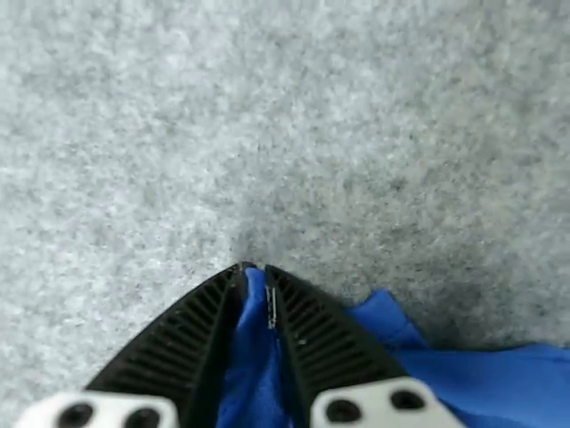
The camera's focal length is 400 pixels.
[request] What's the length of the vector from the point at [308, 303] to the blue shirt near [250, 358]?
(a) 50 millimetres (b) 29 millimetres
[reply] b
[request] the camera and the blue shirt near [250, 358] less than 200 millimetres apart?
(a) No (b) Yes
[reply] b
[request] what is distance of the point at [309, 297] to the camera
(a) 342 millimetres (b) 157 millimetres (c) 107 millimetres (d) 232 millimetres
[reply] c
